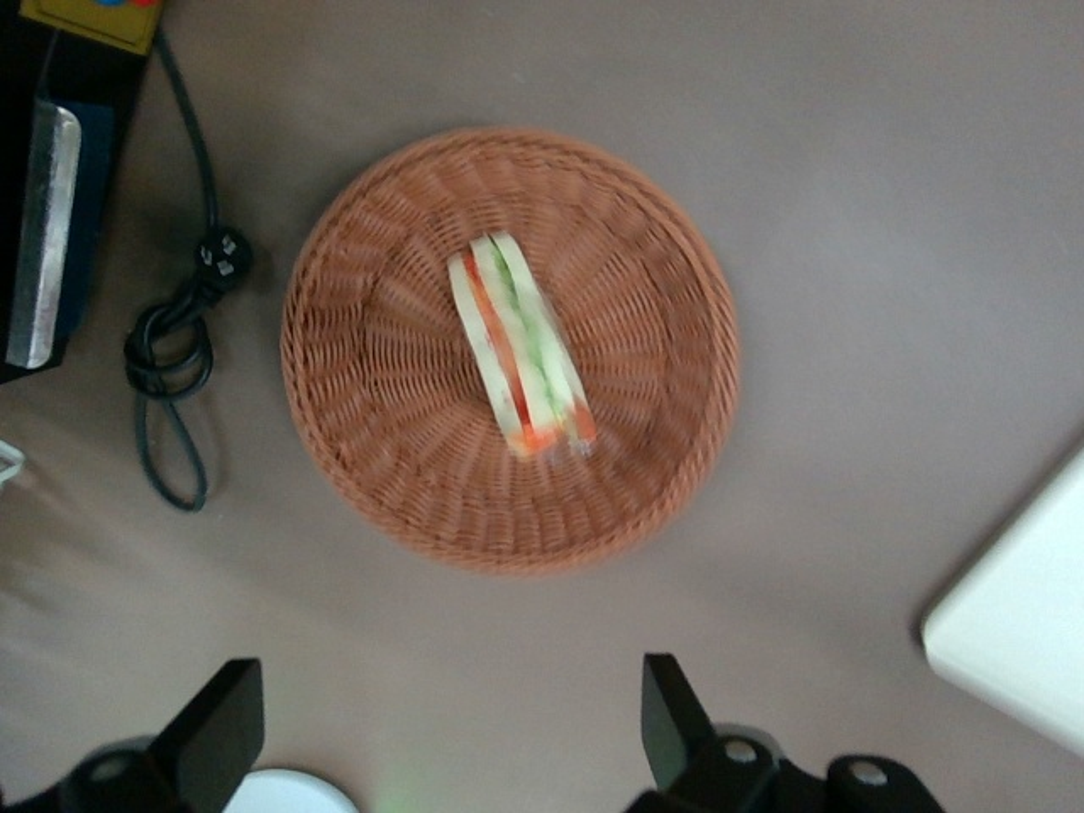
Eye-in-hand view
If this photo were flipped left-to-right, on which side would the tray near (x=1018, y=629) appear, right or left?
left
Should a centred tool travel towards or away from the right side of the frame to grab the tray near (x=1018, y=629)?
towards
